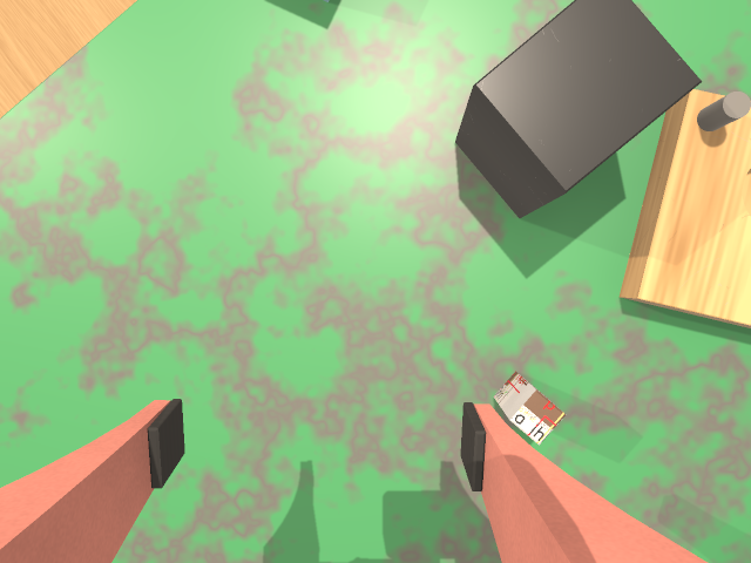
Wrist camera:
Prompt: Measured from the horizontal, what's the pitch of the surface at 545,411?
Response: 0 deg

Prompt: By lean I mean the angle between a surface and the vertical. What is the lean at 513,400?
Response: 0 deg

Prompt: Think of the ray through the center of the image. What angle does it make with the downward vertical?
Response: 4 deg

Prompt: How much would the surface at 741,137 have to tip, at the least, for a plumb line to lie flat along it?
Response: 90 deg

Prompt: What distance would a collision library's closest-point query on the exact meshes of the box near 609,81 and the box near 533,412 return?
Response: 8.5 cm

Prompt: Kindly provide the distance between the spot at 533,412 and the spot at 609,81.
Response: 14.5 cm

